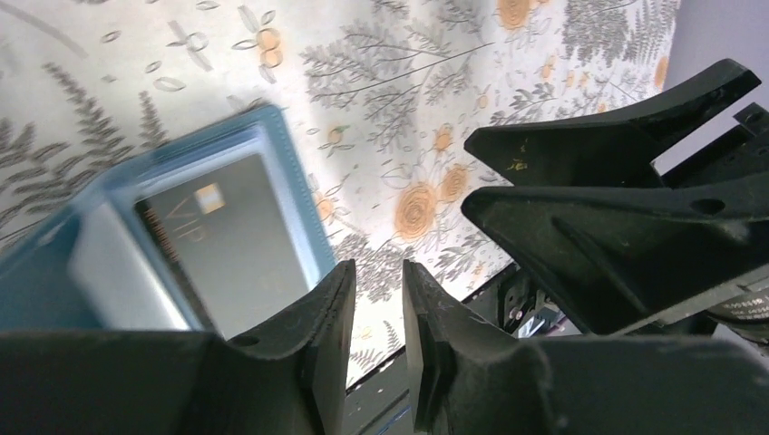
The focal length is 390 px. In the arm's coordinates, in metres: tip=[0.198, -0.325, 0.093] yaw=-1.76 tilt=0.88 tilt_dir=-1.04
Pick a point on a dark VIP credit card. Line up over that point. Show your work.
Dark VIP credit card: at (215, 224)
Where the gripper would land: (292, 225)
Error right in the picture: about -0.038 m
Error up in the picture: about 0.010 m
Picture right, in the arm's axes = (cos(yaw), sin(yaw)) = (cos(-1.76), sin(-1.76)) = (-0.188, -0.982)
Picture up, in the arm's axes = (-sin(yaw), cos(yaw)) = (0.982, -0.188)
Move = error right * picture right + error up * picture up = -0.038 * (-0.188, -0.982) + 0.010 * (0.982, -0.188) = (0.017, 0.035) m
New position = tip + move = (0.198, -0.325) + (0.017, 0.035) = (0.215, -0.290) m
Length of the move = sqrt(0.017^2 + 0.035^2) = 0.039 m
Lined up already (within 0.02 m)? 0.039 >= 0.02, so no
